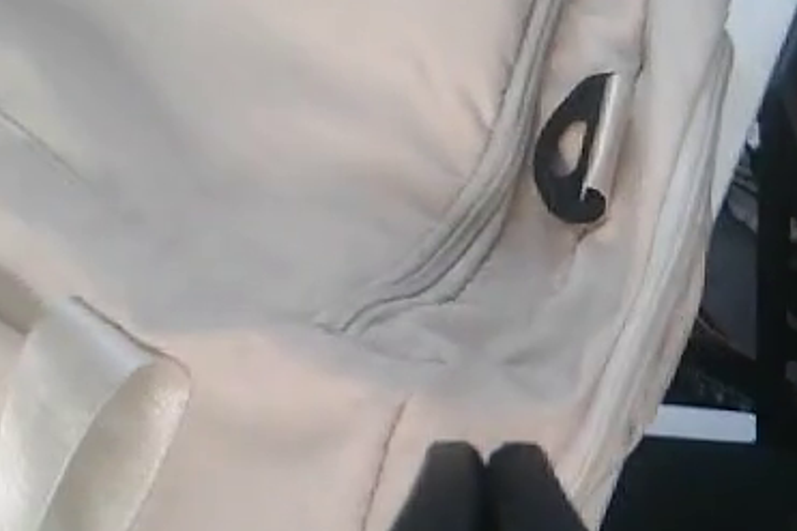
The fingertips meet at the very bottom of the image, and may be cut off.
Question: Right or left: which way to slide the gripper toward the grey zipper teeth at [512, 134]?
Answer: Right

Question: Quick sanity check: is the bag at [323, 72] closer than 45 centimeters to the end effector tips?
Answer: Yep

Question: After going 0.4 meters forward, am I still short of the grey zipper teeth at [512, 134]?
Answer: Nope

